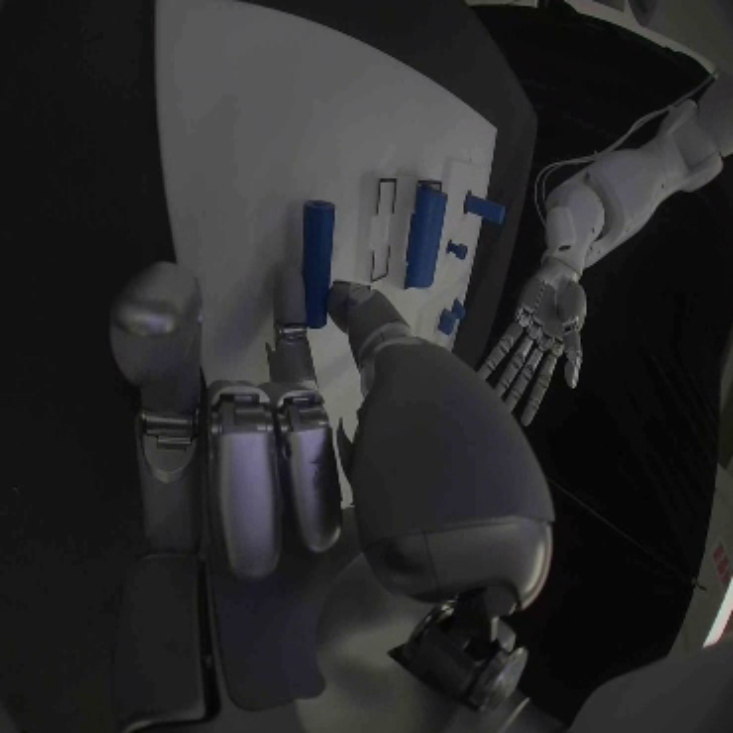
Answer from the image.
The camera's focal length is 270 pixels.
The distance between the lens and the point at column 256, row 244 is 0.112 metres.
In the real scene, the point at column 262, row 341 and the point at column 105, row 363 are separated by 0.079 metres, point to point.
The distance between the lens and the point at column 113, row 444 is 0.085 metres.
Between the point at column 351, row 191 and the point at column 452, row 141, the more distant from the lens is the point at column 452, row 141.
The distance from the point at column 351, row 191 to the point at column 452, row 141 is 0.146 metres.
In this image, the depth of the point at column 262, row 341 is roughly 0.136 metres.
